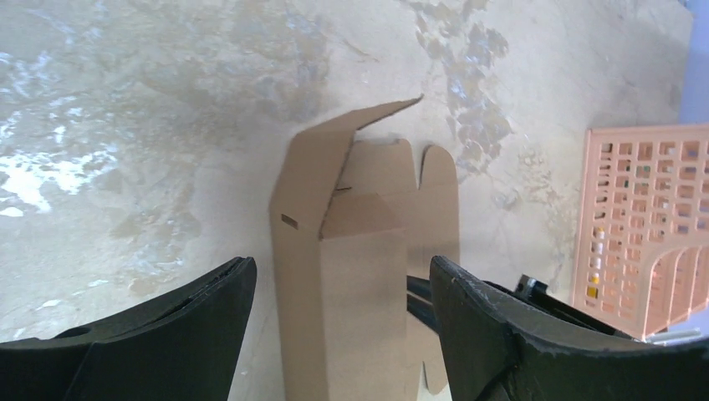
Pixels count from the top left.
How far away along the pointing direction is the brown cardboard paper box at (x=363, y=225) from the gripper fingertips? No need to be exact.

4 cm.

